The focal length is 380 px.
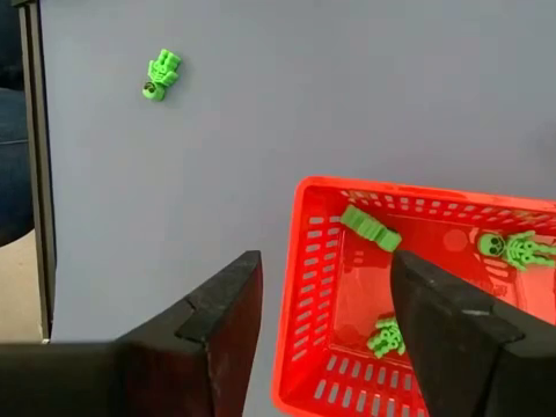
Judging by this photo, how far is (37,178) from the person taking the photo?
304mm

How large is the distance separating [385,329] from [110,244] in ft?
0.664

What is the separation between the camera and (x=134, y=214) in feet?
0.895

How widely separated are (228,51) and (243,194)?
0.093 m

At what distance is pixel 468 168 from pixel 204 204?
16.2 centimetres

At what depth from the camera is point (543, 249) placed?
6.72 inches

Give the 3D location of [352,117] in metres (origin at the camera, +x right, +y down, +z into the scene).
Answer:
(0.043, -0.053, 0.215)

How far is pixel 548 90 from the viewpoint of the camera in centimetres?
18.0

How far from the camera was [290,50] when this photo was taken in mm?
229

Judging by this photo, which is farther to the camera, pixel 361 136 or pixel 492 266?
pixel 361 136

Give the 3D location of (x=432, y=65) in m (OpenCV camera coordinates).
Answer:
(0.084, -0.078, 0.199)

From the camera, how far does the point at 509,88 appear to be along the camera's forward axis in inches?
7.32

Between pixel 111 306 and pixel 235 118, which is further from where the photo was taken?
pixel 111 306

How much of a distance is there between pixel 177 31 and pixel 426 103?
173mm

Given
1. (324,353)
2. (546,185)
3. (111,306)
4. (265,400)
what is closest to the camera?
(546,185)

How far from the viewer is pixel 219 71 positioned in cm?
24.7

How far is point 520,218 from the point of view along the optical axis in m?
0.157

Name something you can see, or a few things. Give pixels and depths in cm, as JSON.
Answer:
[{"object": "red tray", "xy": [306, 302], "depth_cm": 18.9}]
